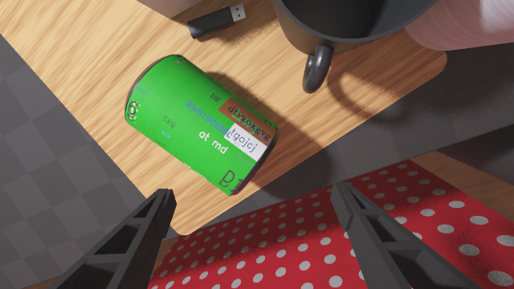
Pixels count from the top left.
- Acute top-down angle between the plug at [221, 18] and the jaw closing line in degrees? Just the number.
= 14
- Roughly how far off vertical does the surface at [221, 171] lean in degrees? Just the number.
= 76
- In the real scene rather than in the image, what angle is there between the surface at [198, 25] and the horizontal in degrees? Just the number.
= 1
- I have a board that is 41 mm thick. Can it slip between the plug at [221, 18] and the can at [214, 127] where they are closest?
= no
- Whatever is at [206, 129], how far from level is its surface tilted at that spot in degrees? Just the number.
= 18
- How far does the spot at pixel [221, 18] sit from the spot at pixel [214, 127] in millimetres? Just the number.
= 106
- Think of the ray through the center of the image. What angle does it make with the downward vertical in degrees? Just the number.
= 17
